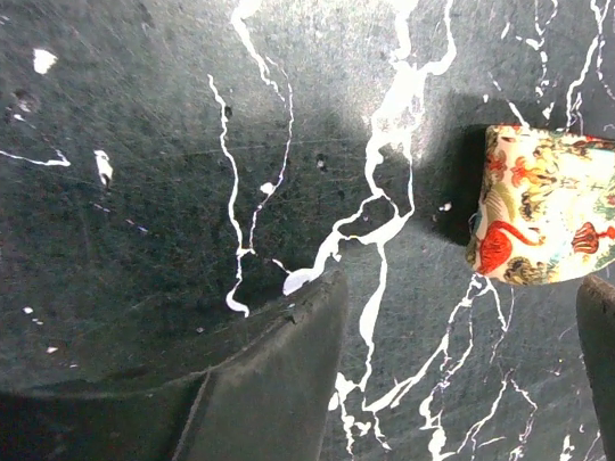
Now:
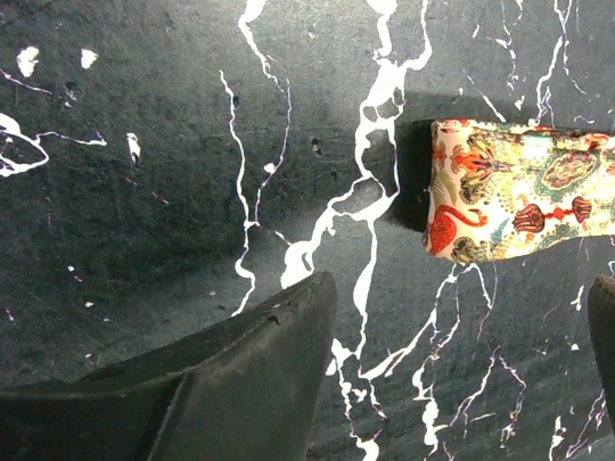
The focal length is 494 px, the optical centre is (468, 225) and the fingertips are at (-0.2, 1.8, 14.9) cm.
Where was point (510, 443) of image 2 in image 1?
out of view
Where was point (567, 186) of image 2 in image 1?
out of view
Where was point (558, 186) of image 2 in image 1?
[613, 203]
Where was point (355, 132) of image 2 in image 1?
[367, 146]
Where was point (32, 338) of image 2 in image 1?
out of view
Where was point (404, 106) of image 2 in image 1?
[423, 115]
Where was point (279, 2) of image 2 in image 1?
out of view
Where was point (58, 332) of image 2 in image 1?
[13, 384]
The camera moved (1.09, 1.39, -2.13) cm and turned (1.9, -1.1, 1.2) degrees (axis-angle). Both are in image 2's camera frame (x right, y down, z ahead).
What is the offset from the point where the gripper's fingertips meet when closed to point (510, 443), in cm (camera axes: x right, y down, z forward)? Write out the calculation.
Same point in image 1: out of view, so can't triangulate
Depth ≈ 29.2 cm
Right of the camera = (x − centre x) × depth / focal length = (510 − 468) × 29.2 / 494 = 2.5 cm
Down from the camera = (y − centre y) × depth / focal length = (443 − 225) × 29.2 / 494 = 12.9 cm
From the fingertips = (right, down, depth) − fingertips = (2.5, 12.9, 29.2) − (-0.2, 1.8, 14.9) = (2.7, 11.1, 14.3) cm
Between the fingers? no
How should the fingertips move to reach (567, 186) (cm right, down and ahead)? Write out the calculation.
Same point in image 1: out of view, so can't triangulate
Depth ≈ 19.5 cm
Right of the camera = (x − centre x) × depth / focal length = (567 − 468) × 19.5 / 494 = 3.9 cm
Down from the camera = (y − centre y) × depth / focal length = (186 − 225) × 19.5 / 494 = -1.5 cm
From the fingertips = (right, down, depth) − fingertips = (3.9, -1.5, 19.5) − (-0.2, 1.8, 14.9) = (4.1, -3.3, 4.6) cm
Between the fingers? no
